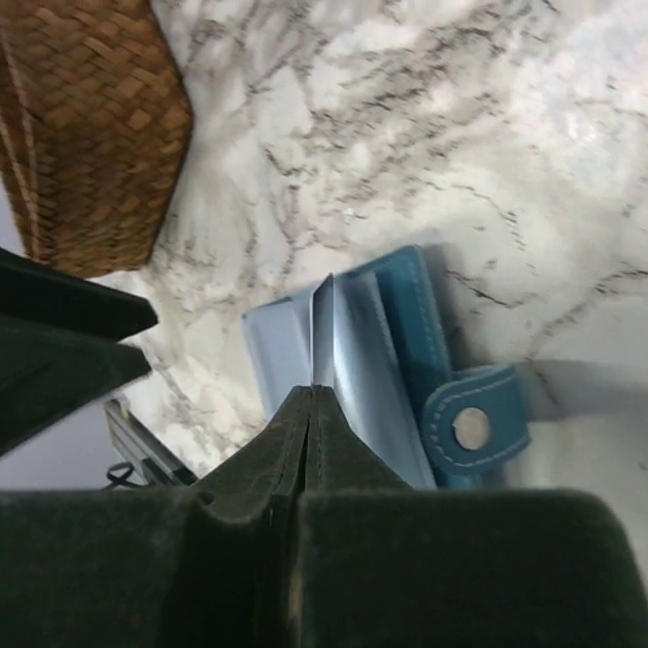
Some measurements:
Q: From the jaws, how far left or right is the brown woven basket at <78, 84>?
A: 11.8 centimetres left to line up with the brown woven basket at <78, 84>.
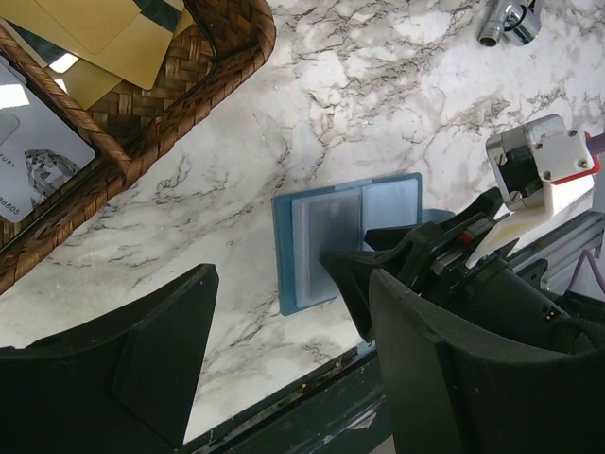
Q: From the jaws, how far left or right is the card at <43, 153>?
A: 12.7 centimetres left to line up with the card at <43, 153>.
